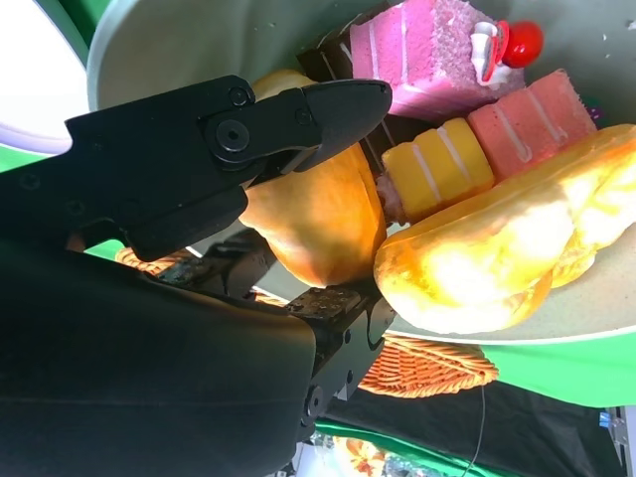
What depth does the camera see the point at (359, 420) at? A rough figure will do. 819 mm or so.
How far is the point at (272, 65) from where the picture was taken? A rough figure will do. It's roughly 153 mm from the lens.
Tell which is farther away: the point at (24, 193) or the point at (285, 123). My answer is the point at (285, 123).
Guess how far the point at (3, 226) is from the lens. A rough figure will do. That's 59 mm.
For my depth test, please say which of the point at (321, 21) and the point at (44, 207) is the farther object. The point at (321, 21), I'd say.
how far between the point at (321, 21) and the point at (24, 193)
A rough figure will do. About 125 mm, straight-line.
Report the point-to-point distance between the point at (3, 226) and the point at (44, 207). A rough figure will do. They're about 6 mm apart.
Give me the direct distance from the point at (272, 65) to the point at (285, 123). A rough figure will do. That's roughly 83 mm.
